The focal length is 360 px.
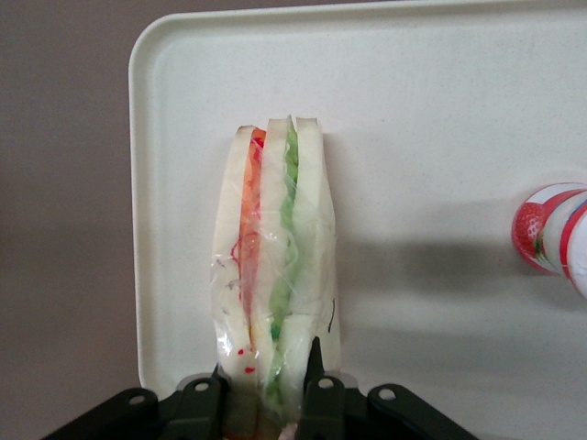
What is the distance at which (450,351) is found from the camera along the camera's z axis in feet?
0.70

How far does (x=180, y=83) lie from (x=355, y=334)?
0.633 ft

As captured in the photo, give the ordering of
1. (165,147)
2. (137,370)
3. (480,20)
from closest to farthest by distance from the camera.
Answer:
(480,20)
(165,147)
(137,370)

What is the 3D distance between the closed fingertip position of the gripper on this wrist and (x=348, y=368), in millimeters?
87

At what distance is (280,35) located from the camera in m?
0.21

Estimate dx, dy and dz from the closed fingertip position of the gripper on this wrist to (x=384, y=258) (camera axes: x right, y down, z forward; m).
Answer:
(0.065, -0.032, 0.050)

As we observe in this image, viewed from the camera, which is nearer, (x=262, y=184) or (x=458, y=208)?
(x=262, y=184)

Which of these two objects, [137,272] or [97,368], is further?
[97,368]

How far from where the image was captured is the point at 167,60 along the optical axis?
8.84 inches

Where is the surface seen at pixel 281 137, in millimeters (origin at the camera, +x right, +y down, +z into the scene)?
(-8, -44, 179)

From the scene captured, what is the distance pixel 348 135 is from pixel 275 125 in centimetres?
4.8

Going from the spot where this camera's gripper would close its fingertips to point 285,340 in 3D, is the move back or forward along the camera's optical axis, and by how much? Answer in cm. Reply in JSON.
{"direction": "back", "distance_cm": 3.4}

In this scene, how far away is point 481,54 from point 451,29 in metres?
0.02

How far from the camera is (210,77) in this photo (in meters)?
0.22

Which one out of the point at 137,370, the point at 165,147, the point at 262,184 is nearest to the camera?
the point at 262,184

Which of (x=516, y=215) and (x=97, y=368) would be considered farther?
(x=97, y=368)

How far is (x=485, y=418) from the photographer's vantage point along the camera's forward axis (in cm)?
21.3

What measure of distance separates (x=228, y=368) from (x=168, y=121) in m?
0.17

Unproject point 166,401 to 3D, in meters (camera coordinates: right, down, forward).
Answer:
(-0.042, 0.057, 0.114)

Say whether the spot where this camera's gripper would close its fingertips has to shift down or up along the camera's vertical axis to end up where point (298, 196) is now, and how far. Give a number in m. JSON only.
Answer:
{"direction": "up", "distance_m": 0.065}

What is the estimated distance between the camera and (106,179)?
9.75 inches

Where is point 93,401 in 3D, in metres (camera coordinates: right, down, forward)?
(-0.159, 0.138, 0.276)

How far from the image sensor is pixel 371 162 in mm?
208

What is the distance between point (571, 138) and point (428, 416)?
0.566 ft

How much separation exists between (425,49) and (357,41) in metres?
0.04

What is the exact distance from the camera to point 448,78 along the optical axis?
0.19 metres

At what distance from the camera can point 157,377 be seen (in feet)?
0.83
